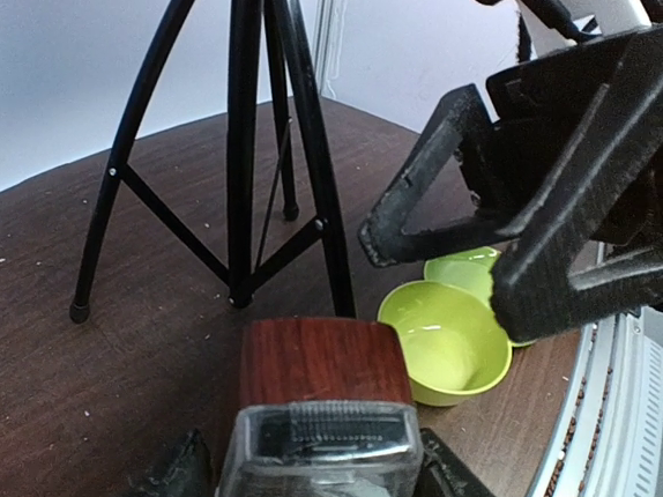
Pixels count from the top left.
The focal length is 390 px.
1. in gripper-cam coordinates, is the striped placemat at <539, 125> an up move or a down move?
no striped placemat visible
2. Lateral shift needed to align the end effector with the small brown metronome at <322, 361>?
right 0.3cm
